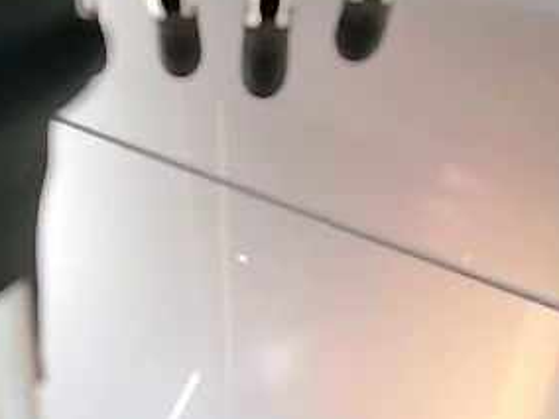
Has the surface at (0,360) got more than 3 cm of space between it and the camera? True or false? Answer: True
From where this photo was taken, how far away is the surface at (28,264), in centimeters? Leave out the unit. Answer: 7.2
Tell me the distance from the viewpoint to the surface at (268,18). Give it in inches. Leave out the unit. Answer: 7.1
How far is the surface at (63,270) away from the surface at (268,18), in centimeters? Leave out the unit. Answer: 47.5
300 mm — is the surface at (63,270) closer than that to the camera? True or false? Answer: False
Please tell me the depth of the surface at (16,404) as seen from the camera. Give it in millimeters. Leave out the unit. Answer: 76
